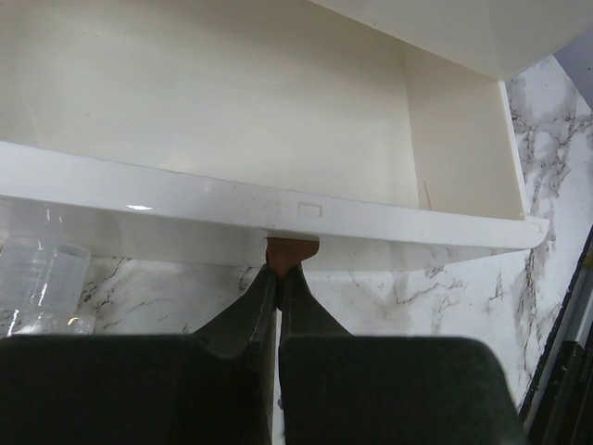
Distance, the spot at (x=390, y=218) to the spot at (x=319, y=187)?
(a) 0.09 m (b) 0.42 m (c) 0.19 m (d) 0.04 m
a
Depth estimate for the spot at (x=161, y=287), please.
(a) 0.16 m (b) 0.10 m
a
how far apart the spot at (x=103, y=128) and the spot at (x=556, y=428)
(a) 0.34 m (b) 0.19 m (c) 0.06 m (d) 0.11 m
a
At what distance from the camera does the spot at (x=49, y=93) appear?
(a) 0.10 m (b) 0.16 m
b
What's the depth to the spot at (x=390, y=218)?
(a) 0.50 m (b) 0.25 m (c) 0.13 m
c
Work out how far the spot at (x=103, y=128) is from the camera's viewpoint.
(a) 0.17 m (b) 0.30 m
a
What distance is the spot at (x=82, y=247) from the camera at?
(a) 0.26 m (b) 0.14 m
b
